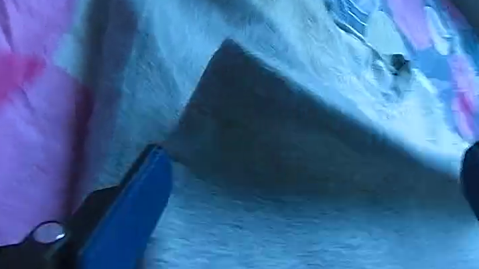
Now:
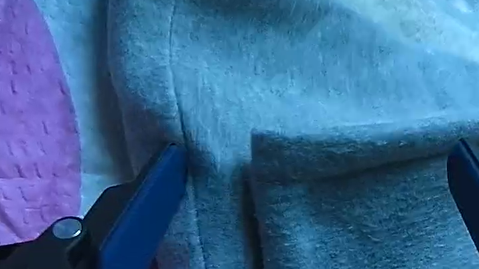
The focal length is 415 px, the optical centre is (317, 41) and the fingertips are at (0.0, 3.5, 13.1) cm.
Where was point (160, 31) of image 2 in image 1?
out of view
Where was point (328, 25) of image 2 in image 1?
[257, 29]
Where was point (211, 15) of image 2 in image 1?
out of view
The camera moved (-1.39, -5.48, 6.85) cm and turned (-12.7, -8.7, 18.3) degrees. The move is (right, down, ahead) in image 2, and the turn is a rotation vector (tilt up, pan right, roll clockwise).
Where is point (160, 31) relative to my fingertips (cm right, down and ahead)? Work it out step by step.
In image 1: out of view, so can't triangulate
Depth ≈ 14.2 cm
Right of the camera ≈ -5.7 cm
Down from the camera ≈ -0.4 cm
Offset = (right, down, depth) - fingertips = (-5.7, -0.4, 14.2) - (0.0, 3.5, 13.1) = (-5.7, -3.9, 1.1) cm
Would closing now pinch that exact spot? no
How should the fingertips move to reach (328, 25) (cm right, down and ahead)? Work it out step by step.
In image 1: (257, 29)
Lens distortion: small
Corrected for the turn = (257, 29) rotated by (12.7, 8.7, -18.3) degrees = (303, -53)
Shift in y = -53 - 25 = -78 px
Pixels from centre = -53 - 41 = -94 px
Depth = (focal length × move down - pixels from centre × move ahead) / shift = (415 × (-5.48) - (-94) × 6.85) / (-78) = (-2274.2 - (-643.9)) / (-78) = -1630.3 / (-78) = 20.9 cm
Right of the camera = (x - centre x) × depth / focal length = (328 - 317) × 20.9 / 415 = 0.6 cm
Down from the camera = (y - centre y) × depth / focal length = (25 - 41) × 20.9 / 415 = -0.8 cm
Offset = (right, down, depth) - fingertips = (0.6, -0.8, 20.9) - (0.0, 3.5, 13.1) = (0.6, -4.3, 7.8) cm
Would closing now pinch that exact spot? no
